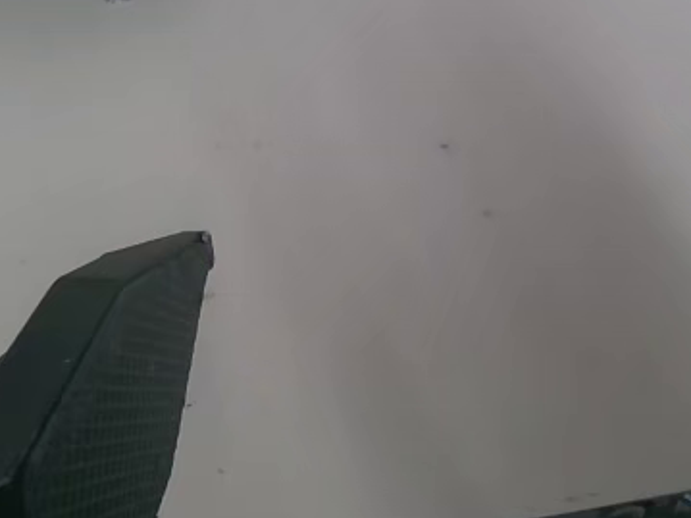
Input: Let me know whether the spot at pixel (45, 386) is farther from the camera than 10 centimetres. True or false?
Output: false
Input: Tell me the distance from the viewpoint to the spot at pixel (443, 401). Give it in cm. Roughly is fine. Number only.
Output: 21
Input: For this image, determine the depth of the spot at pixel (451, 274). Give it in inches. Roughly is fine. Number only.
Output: 9
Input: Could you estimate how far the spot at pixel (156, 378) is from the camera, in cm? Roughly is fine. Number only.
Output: 8
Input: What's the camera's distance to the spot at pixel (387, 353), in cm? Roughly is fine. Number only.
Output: 21
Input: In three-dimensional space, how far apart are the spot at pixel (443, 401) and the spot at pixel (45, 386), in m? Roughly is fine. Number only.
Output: 0.16
